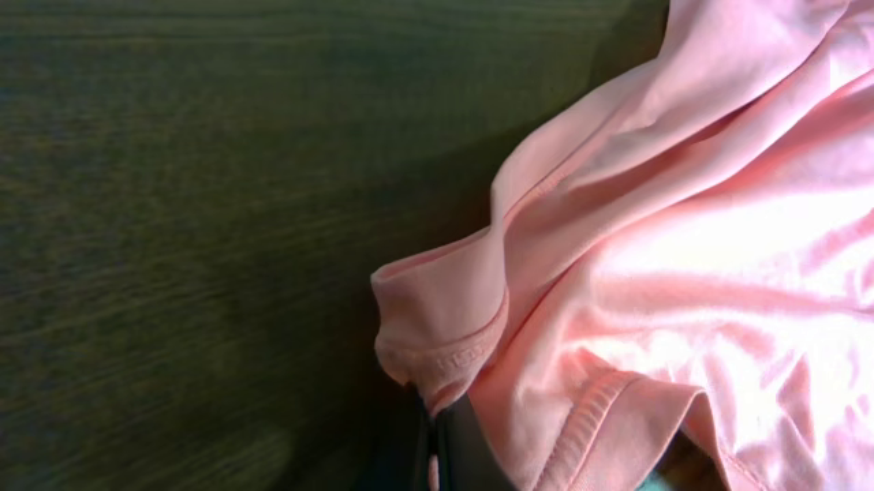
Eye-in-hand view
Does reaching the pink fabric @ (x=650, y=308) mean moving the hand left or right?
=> right
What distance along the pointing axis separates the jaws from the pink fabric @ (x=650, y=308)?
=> 58mm
